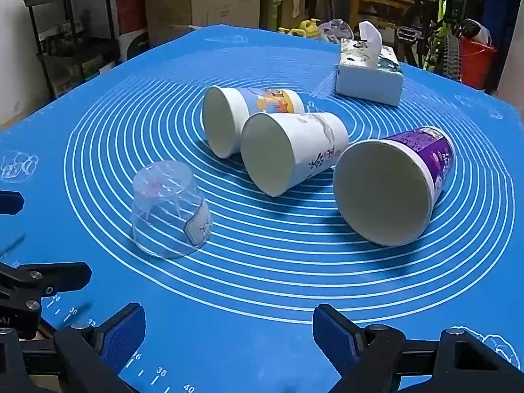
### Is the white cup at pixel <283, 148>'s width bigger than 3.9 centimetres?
Yes.

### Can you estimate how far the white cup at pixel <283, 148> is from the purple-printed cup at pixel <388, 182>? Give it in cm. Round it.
8 centimetres.

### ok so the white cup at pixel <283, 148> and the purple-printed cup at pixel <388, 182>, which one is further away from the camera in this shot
The white cup.

